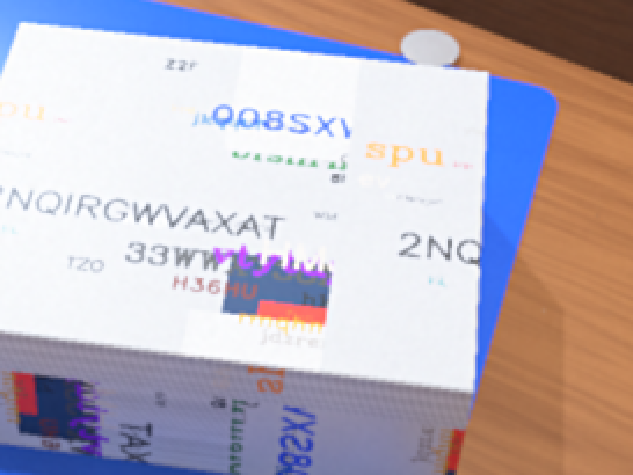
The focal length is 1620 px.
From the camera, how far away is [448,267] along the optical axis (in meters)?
0.546

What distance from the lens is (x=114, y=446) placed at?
1.808 feet

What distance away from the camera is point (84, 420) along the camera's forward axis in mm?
542

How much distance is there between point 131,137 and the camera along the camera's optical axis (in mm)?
580

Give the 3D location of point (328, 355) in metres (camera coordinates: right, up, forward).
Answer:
(0.004, -0.038, 0.516)

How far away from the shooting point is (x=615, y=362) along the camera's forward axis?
23.83 inches

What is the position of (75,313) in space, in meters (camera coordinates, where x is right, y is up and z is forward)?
(-0.078, -0.025, 0.520)

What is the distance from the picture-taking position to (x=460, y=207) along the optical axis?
56.6 centimetres

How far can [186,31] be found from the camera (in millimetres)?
722

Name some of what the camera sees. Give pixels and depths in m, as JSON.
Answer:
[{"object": "box", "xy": [216, 262], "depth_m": 0.540}, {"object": "coin", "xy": [430, 49], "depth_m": 0.719}]

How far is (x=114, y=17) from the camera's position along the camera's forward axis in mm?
726
